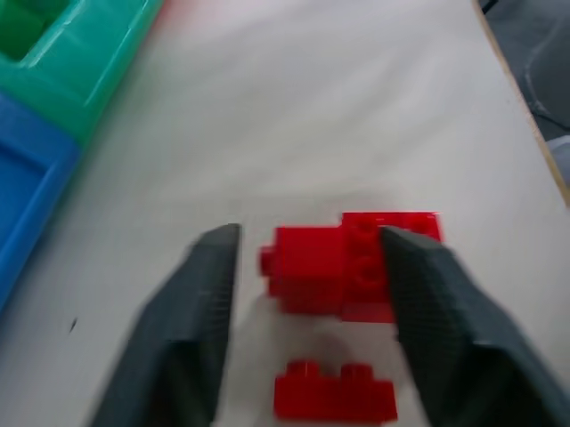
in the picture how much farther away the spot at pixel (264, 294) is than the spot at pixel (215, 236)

2.6 centimeters

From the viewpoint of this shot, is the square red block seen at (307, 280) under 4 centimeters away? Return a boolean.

false

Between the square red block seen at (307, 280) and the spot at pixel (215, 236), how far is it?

2.9 centimeters

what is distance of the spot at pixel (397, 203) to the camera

13.7 centimeters

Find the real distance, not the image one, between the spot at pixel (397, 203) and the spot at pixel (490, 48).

14.1 centimeters

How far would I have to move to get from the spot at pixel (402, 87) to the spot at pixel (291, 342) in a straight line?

14.5 centimeters

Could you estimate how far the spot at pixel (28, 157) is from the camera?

11.4 centimeters

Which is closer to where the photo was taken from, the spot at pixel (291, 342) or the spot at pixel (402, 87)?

the spot at pixel (291, 342)

